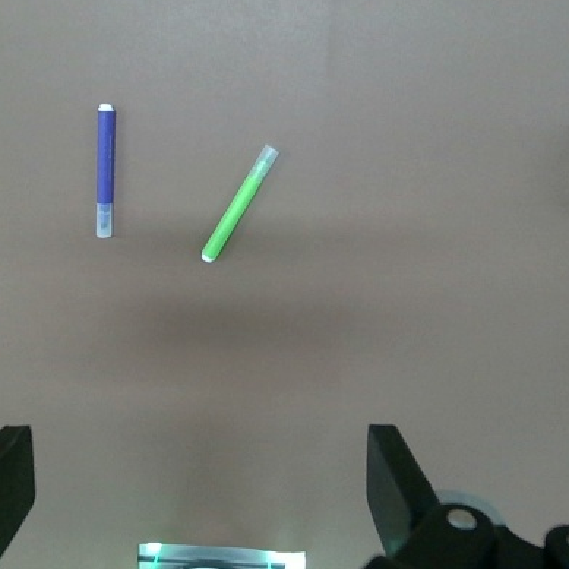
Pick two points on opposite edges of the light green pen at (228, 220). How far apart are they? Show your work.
Physical span ≈ 13.3 cm
Edges: (205, 261), (273, 147)
Span in the image = √((273 - 205)² + (261 - 147)²) = 133 px
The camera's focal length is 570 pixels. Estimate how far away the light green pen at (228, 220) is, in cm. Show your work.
Depth = focal length × physical span / span in the image = 570 × 13.3 / 133 = 57.0 cm
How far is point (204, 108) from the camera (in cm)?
55.0
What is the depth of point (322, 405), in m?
0.610
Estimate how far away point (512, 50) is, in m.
0.526
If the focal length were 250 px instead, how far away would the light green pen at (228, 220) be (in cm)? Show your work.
Depth = focal length × physical span / span in the image = 250 × 13.3 / 133 = 25.0 cm
